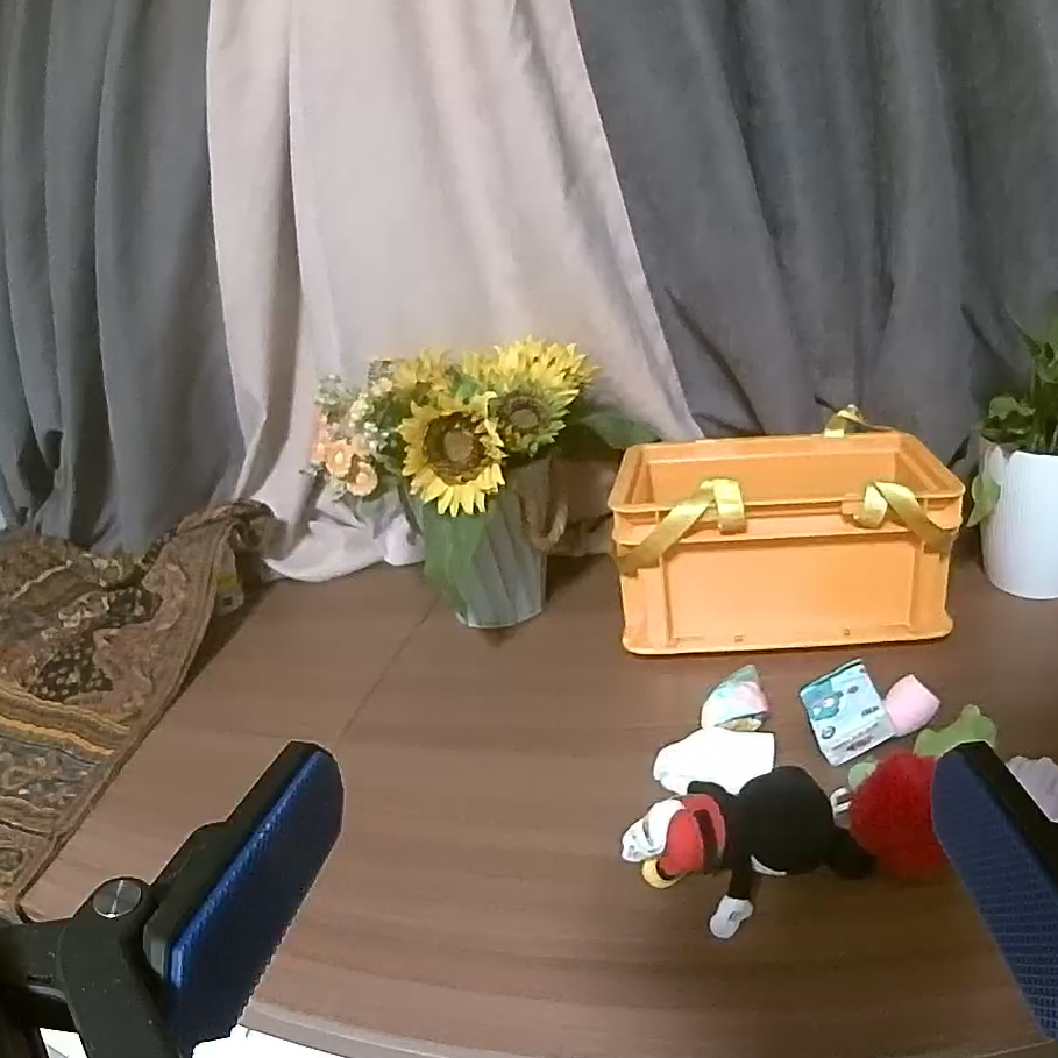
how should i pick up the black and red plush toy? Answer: grip gently around its soft black body
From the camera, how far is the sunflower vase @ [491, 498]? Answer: Approximately 566mm.
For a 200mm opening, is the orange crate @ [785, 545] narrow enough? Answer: No.
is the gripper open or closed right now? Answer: the gripper is open, with its jaws spread wide apart.
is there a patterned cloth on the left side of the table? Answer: yes, there's a brown patterned cloth on the left.
